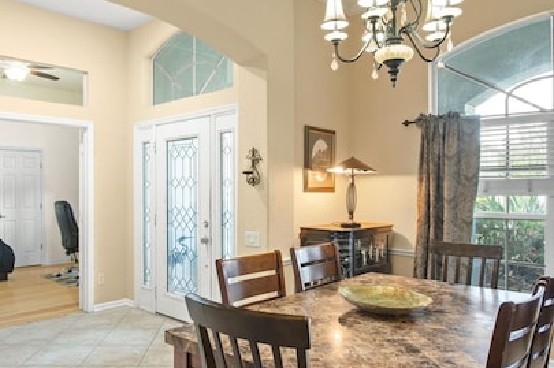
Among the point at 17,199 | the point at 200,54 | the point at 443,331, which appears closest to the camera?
the point at 443,331

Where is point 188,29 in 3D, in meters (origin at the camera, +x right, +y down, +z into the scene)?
(-0.66, -1.13, 3.13)

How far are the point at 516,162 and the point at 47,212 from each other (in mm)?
7383

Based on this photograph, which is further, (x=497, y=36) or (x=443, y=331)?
(x=497, y=36)

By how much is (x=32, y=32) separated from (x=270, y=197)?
117 inches

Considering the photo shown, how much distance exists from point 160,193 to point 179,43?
5.23ft

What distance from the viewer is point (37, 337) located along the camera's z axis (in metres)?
3.72

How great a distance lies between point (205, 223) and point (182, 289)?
30.9 inches

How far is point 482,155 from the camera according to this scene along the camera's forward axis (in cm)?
371

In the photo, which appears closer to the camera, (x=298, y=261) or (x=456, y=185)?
(x=298, y=261)

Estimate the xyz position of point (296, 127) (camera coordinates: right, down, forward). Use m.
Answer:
(0.16, -0.48, 3.76)

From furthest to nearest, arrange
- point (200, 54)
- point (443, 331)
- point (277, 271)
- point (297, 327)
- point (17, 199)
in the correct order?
point (17, 199)
point (200, 54)
point (277, 271)
point (443, 331)
point (297, 327)

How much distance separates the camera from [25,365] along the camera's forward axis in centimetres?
310

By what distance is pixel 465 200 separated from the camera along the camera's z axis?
356 cm

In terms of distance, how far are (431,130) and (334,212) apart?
3.68 feet

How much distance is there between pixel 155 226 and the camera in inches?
179

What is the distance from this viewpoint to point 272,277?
7.50 feet

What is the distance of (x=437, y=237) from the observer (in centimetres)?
362

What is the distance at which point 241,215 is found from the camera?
144 inches

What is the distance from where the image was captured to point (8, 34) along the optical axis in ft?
13.1

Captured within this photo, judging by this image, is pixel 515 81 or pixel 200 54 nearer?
pixel 515 81

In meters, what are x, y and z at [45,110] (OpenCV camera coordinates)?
(-2.36, -0.75, 4.23)

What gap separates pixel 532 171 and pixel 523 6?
1.29 metres
